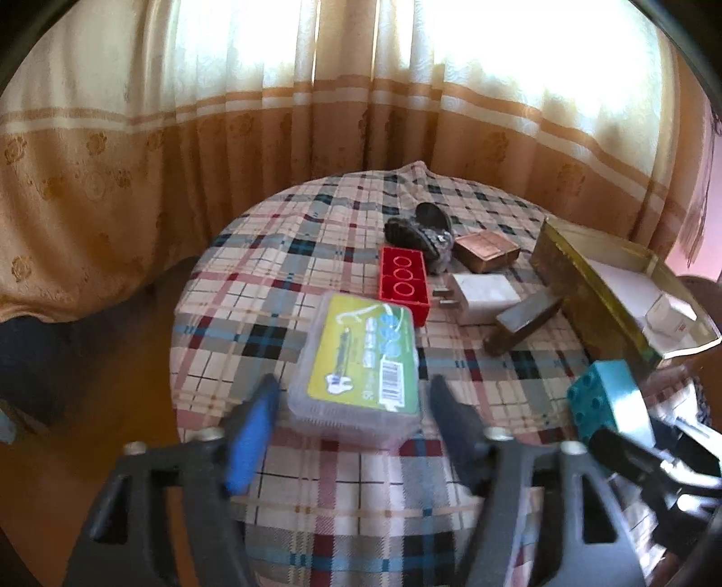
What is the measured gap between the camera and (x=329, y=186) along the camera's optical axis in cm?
33.8

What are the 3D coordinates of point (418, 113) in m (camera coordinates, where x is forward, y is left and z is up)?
(0.471, -0.139, 0.420)

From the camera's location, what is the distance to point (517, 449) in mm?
62

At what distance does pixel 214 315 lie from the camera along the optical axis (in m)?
0.155

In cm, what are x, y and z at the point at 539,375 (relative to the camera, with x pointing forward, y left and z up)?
(14.8, -12.3, -4.4)

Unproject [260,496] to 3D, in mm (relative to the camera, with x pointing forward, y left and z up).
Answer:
(86, 36, -74)

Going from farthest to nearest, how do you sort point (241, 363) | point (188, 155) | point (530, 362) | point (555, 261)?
point (188, 155) → point (555, 261) → point (530, 362) → point (241, 363)

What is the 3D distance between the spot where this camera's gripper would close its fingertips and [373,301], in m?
0.042

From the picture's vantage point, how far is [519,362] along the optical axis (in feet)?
0.510

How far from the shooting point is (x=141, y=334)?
33.39 inches

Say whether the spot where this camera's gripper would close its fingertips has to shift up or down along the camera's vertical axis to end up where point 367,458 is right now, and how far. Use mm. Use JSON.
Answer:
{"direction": "down", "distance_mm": 28}

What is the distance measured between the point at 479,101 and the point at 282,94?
49.1cm

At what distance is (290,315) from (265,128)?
712 millimetres

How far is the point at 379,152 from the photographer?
0.574 metres

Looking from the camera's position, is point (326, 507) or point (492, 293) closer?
point (326, 507)

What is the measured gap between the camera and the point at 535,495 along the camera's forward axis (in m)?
0.088

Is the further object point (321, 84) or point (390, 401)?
point (321, 84)

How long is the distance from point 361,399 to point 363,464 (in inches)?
1.28

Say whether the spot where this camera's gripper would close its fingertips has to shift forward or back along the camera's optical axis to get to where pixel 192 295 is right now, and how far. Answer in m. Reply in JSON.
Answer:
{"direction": "forward", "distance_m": 0.035}

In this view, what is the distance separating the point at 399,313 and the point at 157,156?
3.707 ft

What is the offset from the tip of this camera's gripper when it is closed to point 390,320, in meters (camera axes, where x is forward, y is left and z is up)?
(0.003, -0.018, 0.029)

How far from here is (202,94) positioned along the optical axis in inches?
24.28

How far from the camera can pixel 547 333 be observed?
6.98 inches

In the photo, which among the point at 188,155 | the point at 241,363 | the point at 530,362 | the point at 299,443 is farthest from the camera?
the point at 188,155

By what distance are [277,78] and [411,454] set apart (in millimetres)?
823

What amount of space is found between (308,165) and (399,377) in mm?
695

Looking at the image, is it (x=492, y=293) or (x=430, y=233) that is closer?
(x=492, y=293)
